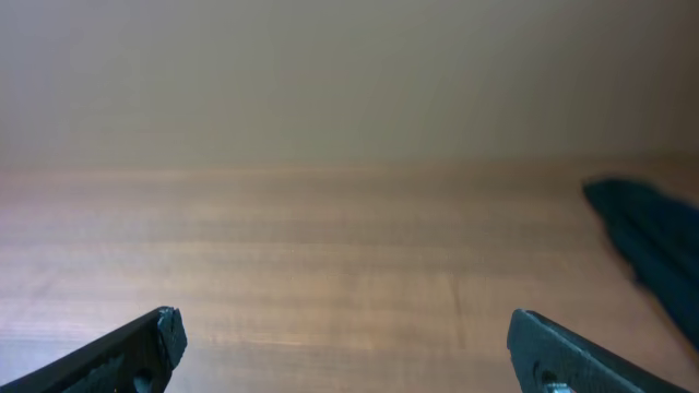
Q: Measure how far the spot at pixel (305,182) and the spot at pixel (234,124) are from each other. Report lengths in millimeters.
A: 164 millimeters
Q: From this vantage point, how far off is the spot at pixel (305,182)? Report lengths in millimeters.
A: 574 millimeters
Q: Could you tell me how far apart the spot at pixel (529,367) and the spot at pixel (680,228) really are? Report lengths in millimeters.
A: 428 millimeters
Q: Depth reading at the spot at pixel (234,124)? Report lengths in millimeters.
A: 607 millimeters
